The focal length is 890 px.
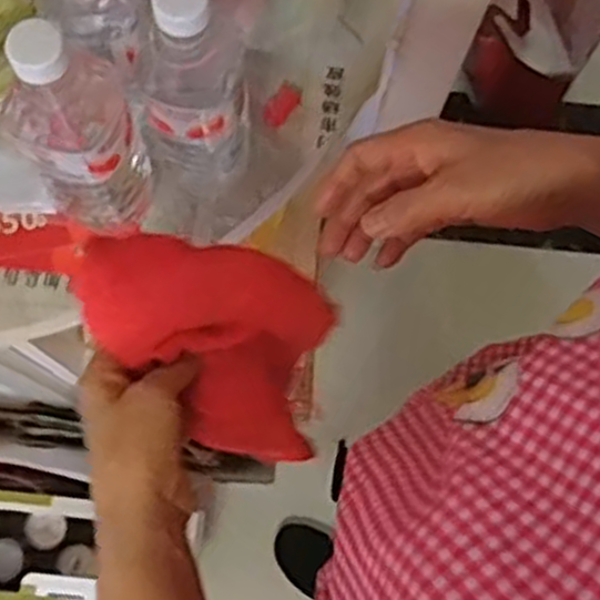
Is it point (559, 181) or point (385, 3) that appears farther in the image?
point (385, 3)

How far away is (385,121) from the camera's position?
1.05m

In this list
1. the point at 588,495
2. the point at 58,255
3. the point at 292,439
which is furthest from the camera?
the point at 58,255

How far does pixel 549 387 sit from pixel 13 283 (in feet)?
1.48

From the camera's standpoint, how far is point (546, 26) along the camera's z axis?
1.55 m

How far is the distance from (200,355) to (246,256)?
60 mm

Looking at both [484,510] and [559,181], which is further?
[559,181]

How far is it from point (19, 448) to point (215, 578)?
0.42 meters

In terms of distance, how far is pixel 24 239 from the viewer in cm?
65.3

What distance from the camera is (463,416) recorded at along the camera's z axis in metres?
0.33

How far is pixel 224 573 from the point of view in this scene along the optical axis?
140.4 centimetres

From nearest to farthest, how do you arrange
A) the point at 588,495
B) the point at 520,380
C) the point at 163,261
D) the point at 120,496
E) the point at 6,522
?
1. the point at 588,495
2. the point at 520,380
3. the point at 120,496
4. the point at 163,261
5. the point at 6,522

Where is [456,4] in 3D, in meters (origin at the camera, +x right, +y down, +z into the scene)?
(0.143, -0.270, 0.805)

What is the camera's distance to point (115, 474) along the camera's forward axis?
0.42m

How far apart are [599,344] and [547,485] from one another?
5.8 cm

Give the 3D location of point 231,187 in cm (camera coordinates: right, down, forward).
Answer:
(-5.2, -8.4, 66.5)

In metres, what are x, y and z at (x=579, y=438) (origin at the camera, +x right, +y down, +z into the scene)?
(0.087, 0.043, 0.284)

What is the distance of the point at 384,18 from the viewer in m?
0.71

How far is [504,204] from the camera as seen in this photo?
17.63 inches

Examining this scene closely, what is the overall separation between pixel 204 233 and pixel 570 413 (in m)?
0.42

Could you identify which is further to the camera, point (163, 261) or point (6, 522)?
point (6, 522)

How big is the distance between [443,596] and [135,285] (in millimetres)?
249

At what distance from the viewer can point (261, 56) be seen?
2.266 feet
